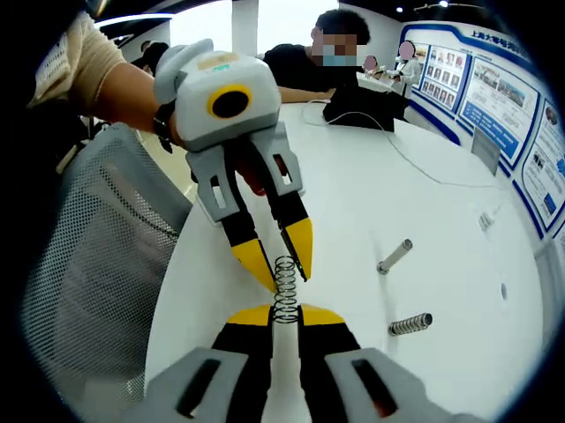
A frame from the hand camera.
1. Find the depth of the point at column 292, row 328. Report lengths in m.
0.155 meters.
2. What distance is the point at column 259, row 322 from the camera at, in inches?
3.1 inches.
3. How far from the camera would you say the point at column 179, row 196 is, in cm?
23.0 centimeters.
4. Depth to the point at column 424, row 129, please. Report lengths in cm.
56.1 centimeters.
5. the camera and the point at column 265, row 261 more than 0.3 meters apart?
Nope.
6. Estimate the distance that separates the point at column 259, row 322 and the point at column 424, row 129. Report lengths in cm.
87.8 centimeters.
